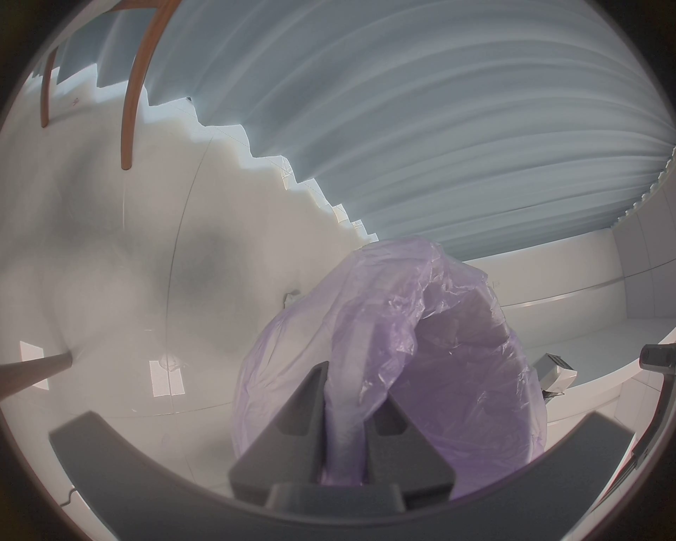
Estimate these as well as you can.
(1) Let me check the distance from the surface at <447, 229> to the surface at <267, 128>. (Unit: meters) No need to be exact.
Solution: Straight line: 1.19 m.
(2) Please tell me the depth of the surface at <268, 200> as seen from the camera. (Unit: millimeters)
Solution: The surface at <268, 200> sits about 596 mm away.
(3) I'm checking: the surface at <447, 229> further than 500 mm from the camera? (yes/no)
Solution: yes
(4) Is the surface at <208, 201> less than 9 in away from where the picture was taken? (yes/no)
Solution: no
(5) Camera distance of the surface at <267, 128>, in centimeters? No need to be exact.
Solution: That's 45 cm.
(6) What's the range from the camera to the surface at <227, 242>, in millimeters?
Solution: About 451 mm from the camera.
